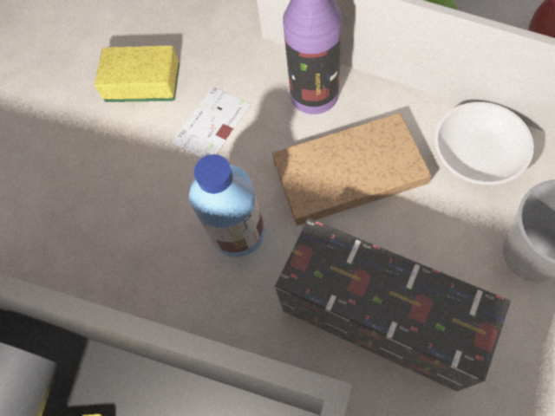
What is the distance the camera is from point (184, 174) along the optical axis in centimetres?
58.7

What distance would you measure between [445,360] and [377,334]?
5.3cm

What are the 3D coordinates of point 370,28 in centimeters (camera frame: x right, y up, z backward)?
(9.7, 18.8, -55.5)

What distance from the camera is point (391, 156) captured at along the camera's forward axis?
551 mm

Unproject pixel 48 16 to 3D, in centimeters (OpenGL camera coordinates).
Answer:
(-30.2, 25.3, -69.9)

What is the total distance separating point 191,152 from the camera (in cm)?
59.6

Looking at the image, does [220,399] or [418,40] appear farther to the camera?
[418,40]

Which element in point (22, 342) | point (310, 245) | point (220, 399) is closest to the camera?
point (310, 245)

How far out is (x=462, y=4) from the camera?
2.117 ft

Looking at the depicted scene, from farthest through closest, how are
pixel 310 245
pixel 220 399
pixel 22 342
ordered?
pixel 22 342
pixel 220 399
pixel 310 245

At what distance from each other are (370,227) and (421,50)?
19.0 cm

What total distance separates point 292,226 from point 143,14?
1.167 ft

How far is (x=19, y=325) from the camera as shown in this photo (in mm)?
530

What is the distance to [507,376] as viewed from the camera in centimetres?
47.6

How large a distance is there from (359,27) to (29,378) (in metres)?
0.449

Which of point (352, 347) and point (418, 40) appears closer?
point (352, 347)

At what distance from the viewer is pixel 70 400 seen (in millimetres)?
496

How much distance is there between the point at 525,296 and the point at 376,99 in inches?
10.30

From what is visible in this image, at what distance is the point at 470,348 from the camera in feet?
1.309

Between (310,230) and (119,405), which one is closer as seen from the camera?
(310,230)

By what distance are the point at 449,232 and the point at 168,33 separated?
0.418m

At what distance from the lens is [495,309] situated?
1.341 feet

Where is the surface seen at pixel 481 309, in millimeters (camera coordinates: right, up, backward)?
(157, -78, -410)
